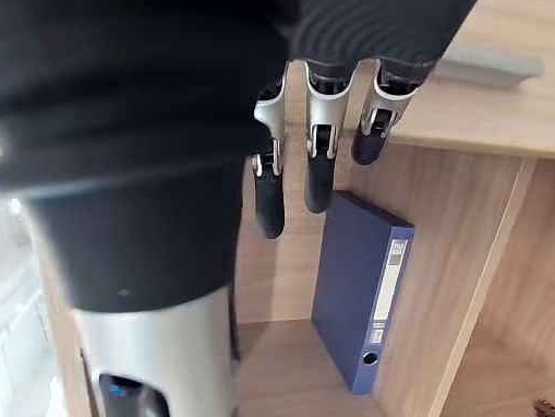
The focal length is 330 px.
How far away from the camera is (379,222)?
0.469 m

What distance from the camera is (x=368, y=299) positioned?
48.3 cm

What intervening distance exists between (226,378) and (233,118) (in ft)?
0.141

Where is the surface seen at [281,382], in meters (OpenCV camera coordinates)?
(0.007, 0.282, 0.513)

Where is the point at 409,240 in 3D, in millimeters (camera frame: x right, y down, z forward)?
(181, 44, 453)

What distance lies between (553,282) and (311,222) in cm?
47.4

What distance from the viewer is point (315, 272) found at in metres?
0.654

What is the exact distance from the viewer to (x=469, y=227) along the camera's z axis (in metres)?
0.358

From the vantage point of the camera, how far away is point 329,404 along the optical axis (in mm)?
482

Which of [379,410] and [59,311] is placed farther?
[379,410]

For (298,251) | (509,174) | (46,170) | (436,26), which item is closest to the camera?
(46,170)

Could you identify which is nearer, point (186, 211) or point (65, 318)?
point (186, 211)

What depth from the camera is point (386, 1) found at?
7.0 cm

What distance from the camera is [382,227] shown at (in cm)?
46.2

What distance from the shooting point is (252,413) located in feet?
1.488

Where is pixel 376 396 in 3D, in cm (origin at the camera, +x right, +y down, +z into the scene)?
(15.7, 29.8, 50.1)

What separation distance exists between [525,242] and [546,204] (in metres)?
0.087

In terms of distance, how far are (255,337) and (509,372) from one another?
47.5 cm

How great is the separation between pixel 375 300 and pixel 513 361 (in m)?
0.383

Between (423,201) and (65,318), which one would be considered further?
(423,201)

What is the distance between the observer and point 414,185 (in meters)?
0.452

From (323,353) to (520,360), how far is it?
0.395 m

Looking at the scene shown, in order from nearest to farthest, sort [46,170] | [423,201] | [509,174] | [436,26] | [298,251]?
[46,170]
[436,26]
[509,174]
[423,201]
[298,251]
